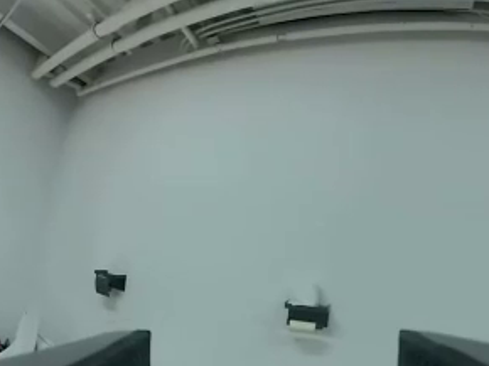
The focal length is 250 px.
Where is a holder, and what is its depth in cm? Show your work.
Location: (309, 316)
Endpoints: (288, 315), (330, 319)
Size in pixels = sqrt((330 - 288)**2 + (319 - 315)**2) = 42 px
True size ~ 16.1 cm
Depth = focal length * true size / size in pixels = 250 * 16.1 / 42 = 95.8 cm
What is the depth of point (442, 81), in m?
0.99
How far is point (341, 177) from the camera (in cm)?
105.2
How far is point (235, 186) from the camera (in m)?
1.21
